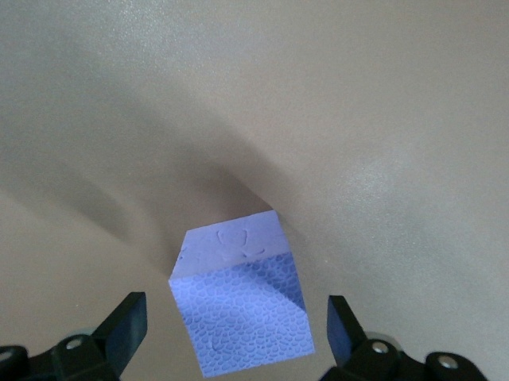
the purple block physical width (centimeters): 5.8
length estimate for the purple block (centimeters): 8.2
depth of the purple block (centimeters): 14.5
